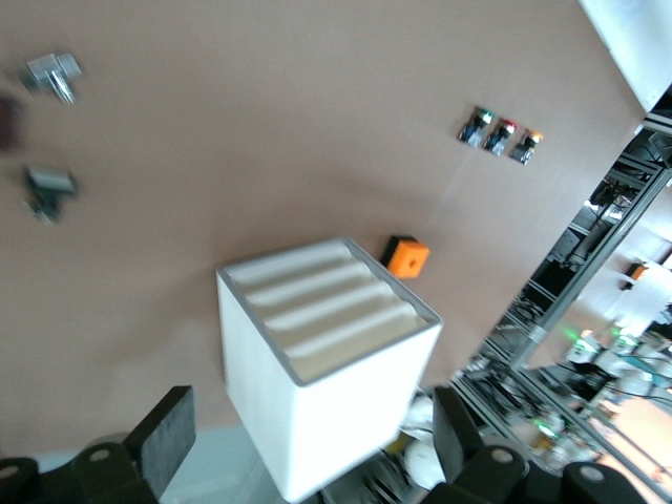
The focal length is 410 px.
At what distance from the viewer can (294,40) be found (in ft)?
1.898

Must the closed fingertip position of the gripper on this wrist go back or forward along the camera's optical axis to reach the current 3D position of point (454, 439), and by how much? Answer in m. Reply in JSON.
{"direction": "back", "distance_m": 0.041}

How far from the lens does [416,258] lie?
949 millimetres

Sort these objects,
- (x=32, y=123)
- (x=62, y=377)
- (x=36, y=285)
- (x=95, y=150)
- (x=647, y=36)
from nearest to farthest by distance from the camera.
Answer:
(x=32, y=123)
(x=95, y=150)
(x=36, y=285)
(x=62, y=377)
(x=647, y=36)

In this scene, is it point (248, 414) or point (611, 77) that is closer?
point (248, 414)

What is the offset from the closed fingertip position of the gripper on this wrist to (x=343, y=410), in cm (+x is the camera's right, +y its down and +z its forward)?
(1.7, 18.1, 47.9)

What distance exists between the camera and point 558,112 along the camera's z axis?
3.441 ft

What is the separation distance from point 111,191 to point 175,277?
0.613ft

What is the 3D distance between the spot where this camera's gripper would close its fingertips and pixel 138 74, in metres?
0.500

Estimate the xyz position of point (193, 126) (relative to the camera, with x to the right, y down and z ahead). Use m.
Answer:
(-0.204, -0.183, 0.569)

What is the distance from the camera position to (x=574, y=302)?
213.2 cm

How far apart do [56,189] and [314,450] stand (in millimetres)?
535

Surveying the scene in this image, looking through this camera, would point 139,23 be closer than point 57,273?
Yes

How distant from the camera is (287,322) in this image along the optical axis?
0.657m

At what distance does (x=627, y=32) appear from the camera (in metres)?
1.010

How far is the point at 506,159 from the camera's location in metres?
1.035

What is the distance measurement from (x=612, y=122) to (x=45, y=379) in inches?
61.79

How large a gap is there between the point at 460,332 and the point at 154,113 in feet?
4.149

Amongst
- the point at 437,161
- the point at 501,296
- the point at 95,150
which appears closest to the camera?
the point at 95,150

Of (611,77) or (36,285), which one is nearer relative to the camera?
(36,285)

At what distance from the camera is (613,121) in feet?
4.070

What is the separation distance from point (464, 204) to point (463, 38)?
1.358ft

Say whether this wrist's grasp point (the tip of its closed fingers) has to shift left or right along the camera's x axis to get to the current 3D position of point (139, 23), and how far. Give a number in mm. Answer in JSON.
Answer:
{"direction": "left", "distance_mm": 223}

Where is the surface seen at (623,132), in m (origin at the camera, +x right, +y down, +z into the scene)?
(0.928, -0.404, 1.318)

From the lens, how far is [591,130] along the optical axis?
1.195 meters

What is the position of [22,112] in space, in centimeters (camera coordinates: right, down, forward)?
(-35.9, -16.3, 45.7)

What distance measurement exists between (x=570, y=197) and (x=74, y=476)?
1549 mm
